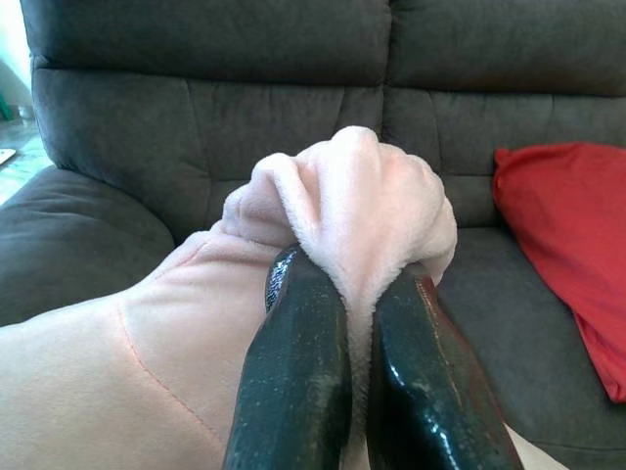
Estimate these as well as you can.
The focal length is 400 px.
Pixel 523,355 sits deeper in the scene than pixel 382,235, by 529 mm.
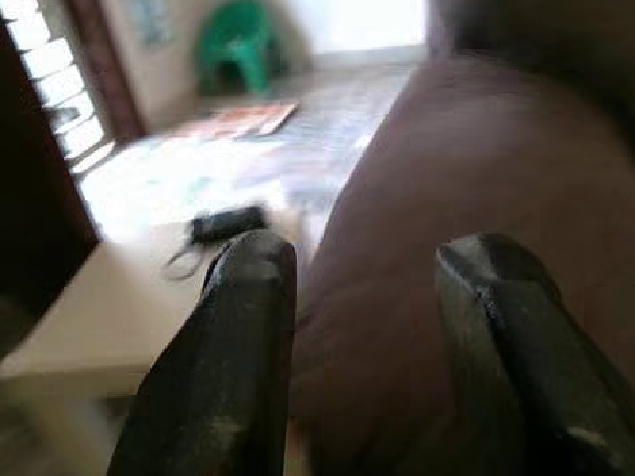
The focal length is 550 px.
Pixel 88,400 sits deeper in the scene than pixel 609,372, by 693 mm.
